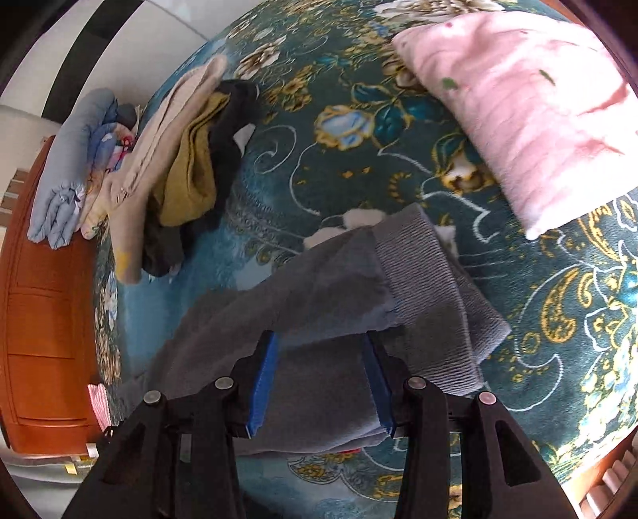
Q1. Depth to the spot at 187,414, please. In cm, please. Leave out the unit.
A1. 6.5

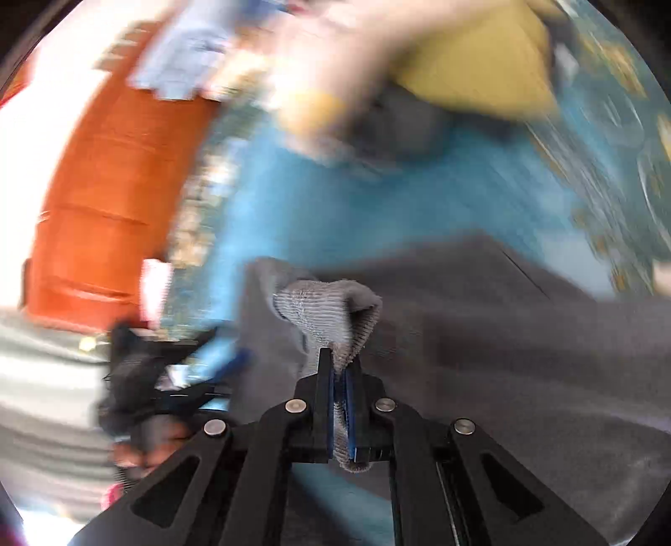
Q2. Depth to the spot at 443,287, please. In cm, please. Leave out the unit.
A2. 17.6

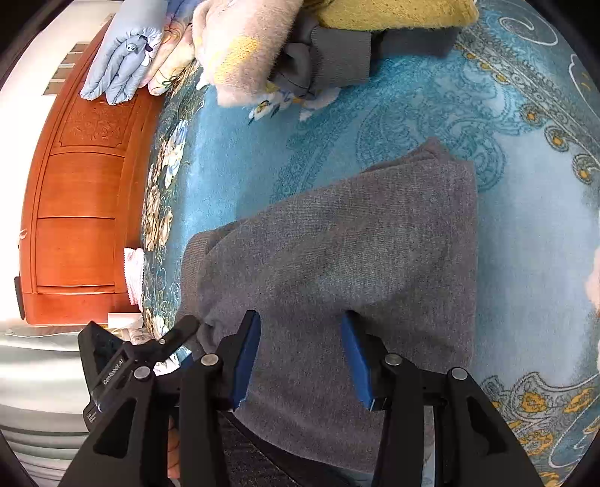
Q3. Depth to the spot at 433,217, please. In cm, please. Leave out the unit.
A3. 9.9

